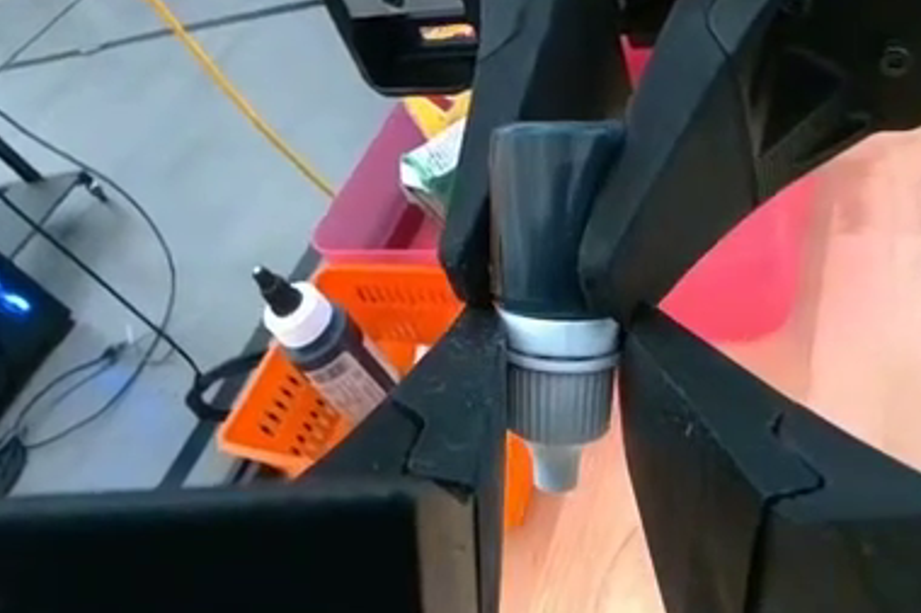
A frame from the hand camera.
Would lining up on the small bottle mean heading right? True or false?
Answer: false
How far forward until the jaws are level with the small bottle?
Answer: 21.8 cm
